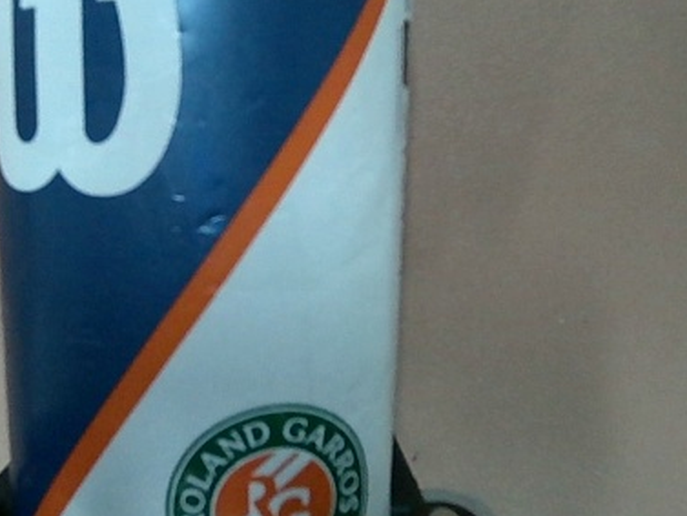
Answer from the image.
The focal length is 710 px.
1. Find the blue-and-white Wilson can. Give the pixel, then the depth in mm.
<203, 216>, 90 mm
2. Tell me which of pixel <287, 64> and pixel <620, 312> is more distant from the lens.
Pixel <620, 312>.
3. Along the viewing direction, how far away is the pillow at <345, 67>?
Not visible.
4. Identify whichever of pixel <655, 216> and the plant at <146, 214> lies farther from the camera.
Not found.
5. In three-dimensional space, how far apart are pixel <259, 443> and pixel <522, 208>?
About 100 mm.
